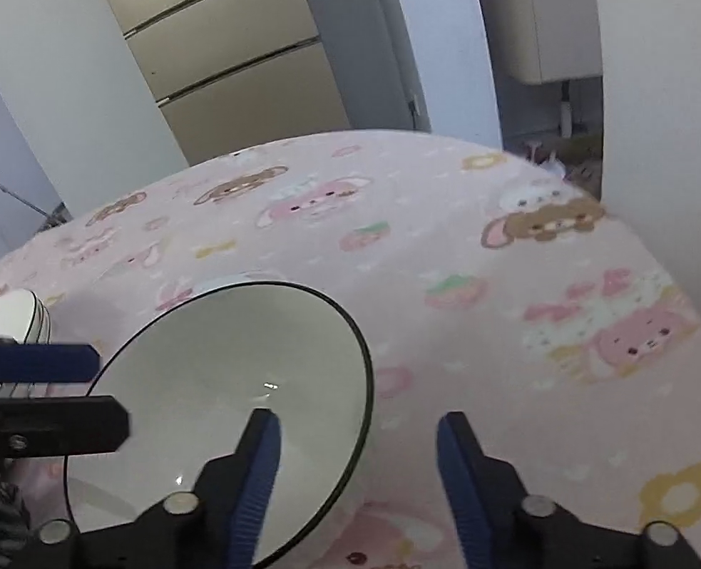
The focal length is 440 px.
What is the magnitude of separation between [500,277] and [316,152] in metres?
0.259

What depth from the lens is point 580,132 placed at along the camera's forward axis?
1780 mm

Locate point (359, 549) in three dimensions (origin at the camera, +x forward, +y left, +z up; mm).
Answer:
(141, -3, -98)

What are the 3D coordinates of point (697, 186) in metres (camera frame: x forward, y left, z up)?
(0.232, -0.243, 0.073)

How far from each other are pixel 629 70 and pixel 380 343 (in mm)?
299

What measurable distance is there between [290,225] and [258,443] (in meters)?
0.243

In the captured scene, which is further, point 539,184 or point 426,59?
point 426,59

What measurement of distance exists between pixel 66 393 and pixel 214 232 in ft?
0.583

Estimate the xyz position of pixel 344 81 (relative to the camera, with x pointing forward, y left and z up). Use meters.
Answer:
(1.698, 0.024, 0.851)

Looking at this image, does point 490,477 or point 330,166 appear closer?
point 490,477

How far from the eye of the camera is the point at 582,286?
204 millimetres

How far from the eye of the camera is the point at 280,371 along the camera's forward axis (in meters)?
0.172

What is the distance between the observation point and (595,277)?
0.206m

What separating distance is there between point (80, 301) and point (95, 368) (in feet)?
0.696

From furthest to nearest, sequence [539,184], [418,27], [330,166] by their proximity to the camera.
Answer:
[418,27]
[330,166]
[539,184]

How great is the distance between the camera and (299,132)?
1.284 metres

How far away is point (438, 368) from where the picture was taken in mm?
194

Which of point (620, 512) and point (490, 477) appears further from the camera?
point (620, 512)

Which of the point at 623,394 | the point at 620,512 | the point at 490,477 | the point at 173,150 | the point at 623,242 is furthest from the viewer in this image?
the point at 173,150

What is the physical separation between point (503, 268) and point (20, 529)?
28.0 centimetres

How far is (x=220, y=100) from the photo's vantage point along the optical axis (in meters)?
1.190

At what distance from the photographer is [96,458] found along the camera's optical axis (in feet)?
0.447

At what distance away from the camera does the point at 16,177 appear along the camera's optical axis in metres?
2.725
